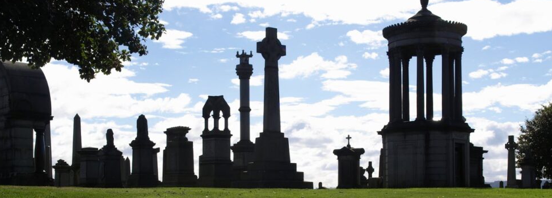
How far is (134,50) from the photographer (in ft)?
57.1

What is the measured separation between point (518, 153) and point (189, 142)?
1000 inches

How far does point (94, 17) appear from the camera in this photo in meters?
17.4

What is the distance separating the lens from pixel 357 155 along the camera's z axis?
36.9m

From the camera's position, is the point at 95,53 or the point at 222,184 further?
the point at 222,184

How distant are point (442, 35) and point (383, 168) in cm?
728

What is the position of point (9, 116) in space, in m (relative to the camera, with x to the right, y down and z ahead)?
(-9.67, 0.63, 30.48)

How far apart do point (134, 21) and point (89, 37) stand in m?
1.10

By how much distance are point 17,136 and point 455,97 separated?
1934 centimetres

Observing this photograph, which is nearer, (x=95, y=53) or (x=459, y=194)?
(x=95, y=53)

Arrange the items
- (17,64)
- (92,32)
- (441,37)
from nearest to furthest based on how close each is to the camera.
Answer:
(92,32)
(17,64)
(441,37)

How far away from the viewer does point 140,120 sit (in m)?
36.3

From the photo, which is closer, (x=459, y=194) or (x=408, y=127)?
(x=459, y=194)

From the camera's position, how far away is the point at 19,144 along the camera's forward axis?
3099 cm

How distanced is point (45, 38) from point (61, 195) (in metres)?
6.50

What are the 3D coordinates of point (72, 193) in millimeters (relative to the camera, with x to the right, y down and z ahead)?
(-5233, 2448, 21666)

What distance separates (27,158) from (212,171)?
32.3 ft

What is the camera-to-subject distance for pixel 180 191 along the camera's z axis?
23.8m

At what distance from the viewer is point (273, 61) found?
3369 centimetres

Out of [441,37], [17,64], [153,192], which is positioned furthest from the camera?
[441,37]

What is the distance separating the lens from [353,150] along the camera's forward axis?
36.9 meters

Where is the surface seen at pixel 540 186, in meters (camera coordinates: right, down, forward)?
(14.35, 4.79, 45.69)

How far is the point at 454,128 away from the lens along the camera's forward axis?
37.2m
